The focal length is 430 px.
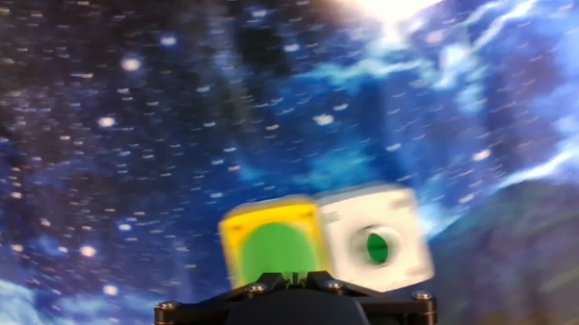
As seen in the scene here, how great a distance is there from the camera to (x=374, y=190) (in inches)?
13.51

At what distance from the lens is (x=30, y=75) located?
0.376 metres

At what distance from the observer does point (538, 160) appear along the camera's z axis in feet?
1.296

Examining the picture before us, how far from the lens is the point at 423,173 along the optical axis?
39.2 centimetres

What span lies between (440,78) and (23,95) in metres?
0.362

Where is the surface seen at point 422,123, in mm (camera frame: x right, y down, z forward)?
(119, -35, 389)

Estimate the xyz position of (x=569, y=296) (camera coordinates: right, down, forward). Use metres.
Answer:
(0.265, 0.127, 0.405)

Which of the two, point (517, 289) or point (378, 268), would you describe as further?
point (517, 289)

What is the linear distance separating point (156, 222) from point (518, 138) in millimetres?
334

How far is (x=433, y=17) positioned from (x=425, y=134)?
102 mm

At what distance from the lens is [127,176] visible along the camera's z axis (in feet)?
1.260

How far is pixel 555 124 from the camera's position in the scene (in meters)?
0.393

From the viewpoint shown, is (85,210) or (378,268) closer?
(378,268)

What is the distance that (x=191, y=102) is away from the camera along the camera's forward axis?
0.381 m

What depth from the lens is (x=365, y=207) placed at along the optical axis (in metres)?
0.321

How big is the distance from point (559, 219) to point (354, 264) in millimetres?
218

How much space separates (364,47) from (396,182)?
4.85 inches

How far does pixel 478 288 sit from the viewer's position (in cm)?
40.1

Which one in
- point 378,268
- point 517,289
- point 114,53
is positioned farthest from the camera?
point 517,289

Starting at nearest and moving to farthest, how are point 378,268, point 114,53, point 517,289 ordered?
point 378,268 < point 114,53 < point 517,289

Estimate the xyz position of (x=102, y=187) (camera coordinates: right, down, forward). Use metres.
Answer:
(-0.163, 0.021, 0.384)

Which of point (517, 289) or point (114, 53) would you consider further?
point (517, 289)

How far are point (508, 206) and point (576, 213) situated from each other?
0.067 meters
